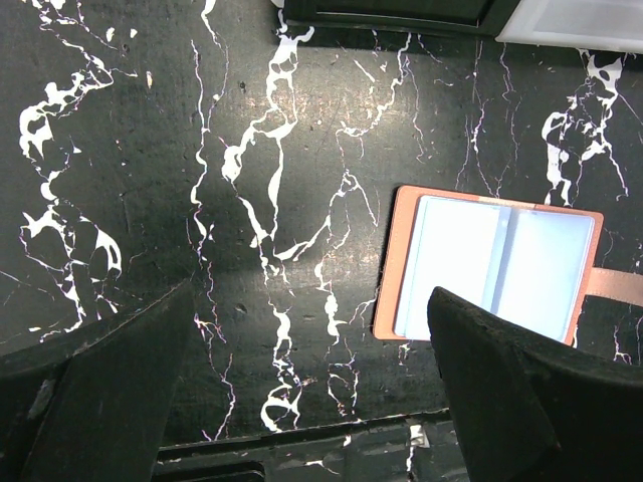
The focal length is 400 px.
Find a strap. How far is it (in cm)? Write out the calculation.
Position in the image: (608, 283)
Opposite edges: (613, 299), (620, 271)
Apparent size = sqrt((620 - 613)^2 + (299 - 271)^2) = 29 px
Physical size: about 2.1 cm
Distance from the camera = focal length * physical size / apparent size = 400 * 2.1 / 29 = 29.0 cm
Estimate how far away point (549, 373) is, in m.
0.07
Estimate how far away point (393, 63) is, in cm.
23.8
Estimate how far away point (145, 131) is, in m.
0.22
